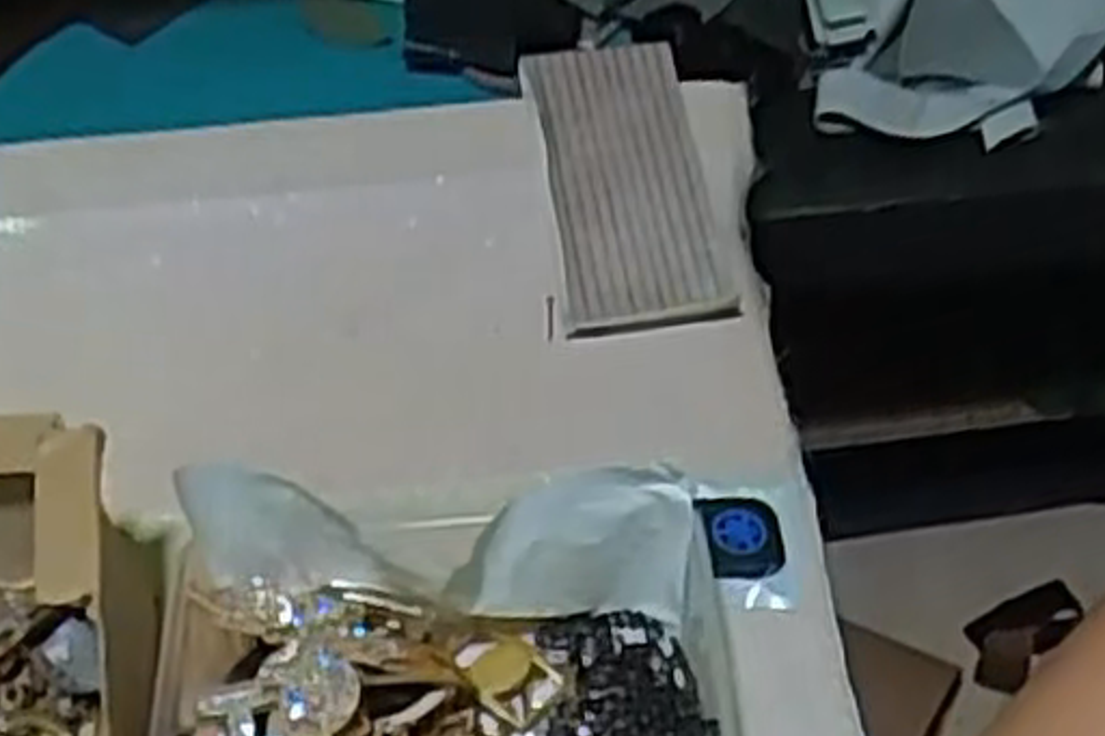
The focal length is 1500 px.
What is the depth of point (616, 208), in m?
0.737
